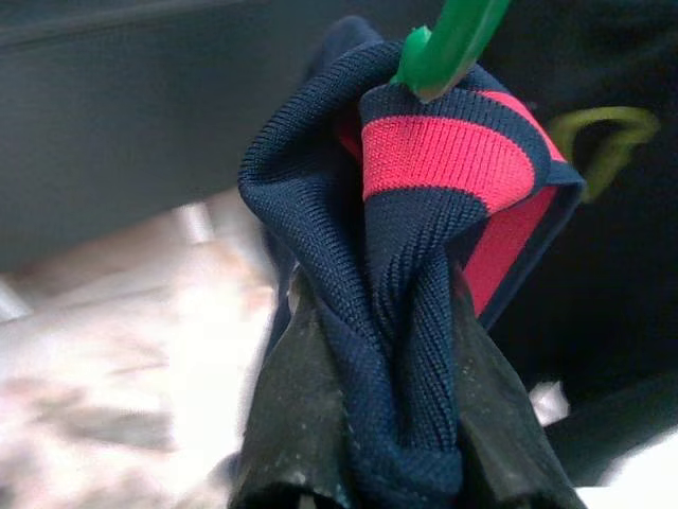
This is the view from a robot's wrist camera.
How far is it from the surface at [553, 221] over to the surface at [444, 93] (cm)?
~5.3 cm
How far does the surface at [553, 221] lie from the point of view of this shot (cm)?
~10.1 cm
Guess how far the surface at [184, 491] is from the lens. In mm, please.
~628 mm
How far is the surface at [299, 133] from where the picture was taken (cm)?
~7.8 cm
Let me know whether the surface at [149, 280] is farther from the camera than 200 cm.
No
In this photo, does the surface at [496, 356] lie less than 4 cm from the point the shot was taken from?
No
